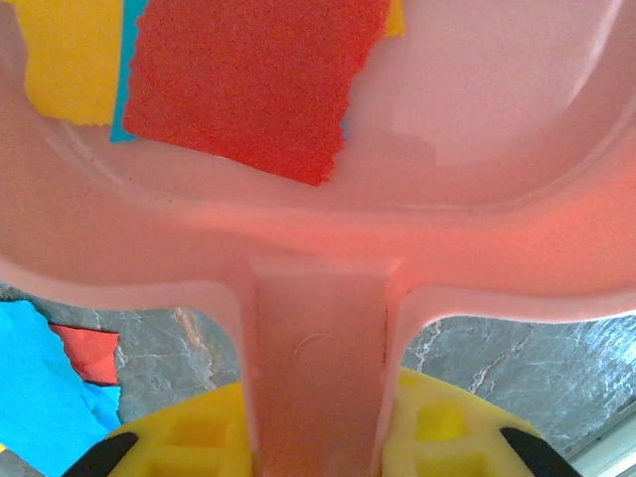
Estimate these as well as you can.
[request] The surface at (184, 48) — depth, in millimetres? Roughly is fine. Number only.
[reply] 73
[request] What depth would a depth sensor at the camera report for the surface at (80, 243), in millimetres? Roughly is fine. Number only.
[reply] 67
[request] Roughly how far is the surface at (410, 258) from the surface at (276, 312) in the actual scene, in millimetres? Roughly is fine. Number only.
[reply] 25
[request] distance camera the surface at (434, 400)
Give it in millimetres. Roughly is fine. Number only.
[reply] 71
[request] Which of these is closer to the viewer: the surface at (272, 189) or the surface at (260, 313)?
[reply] surface at (260, 313)
